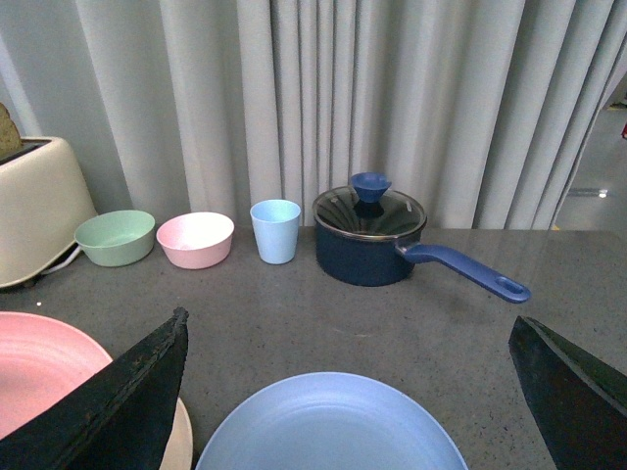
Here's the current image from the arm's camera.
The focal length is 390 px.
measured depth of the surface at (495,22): 54 centimeters
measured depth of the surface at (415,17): 55 centimeters
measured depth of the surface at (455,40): 57 centimeters
